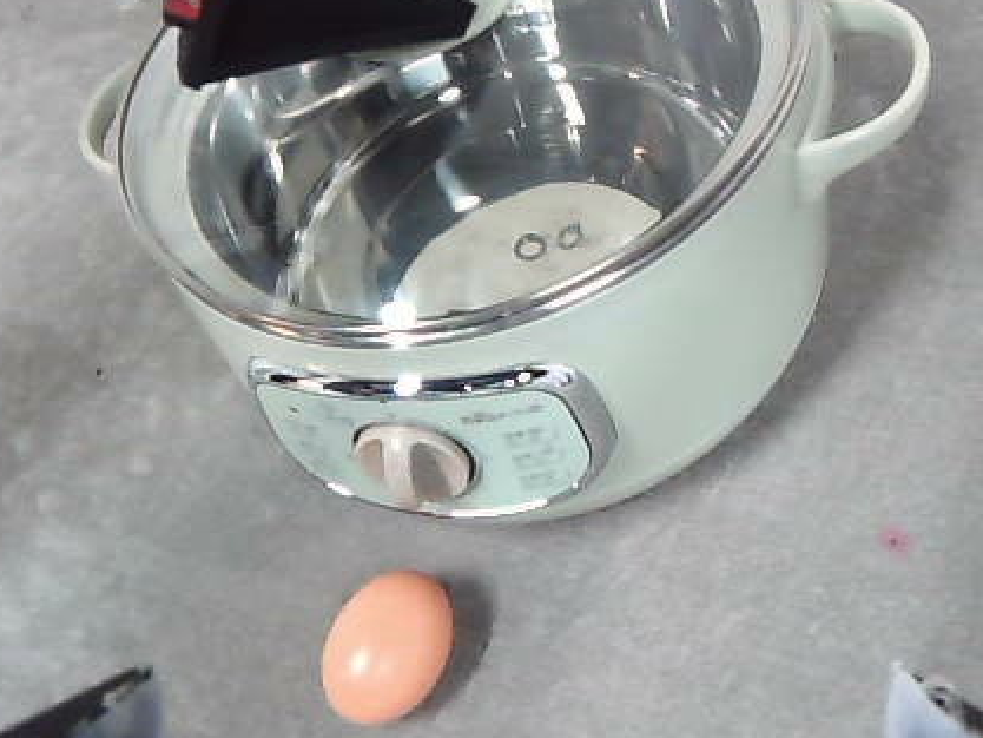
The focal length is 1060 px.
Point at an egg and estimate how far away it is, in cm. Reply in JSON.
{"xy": [385, 649], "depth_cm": 37.1}
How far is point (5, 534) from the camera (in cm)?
47.7
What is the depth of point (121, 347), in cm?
51.8
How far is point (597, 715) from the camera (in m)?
0.379
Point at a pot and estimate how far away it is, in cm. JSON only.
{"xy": [720, 380], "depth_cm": 36.4}
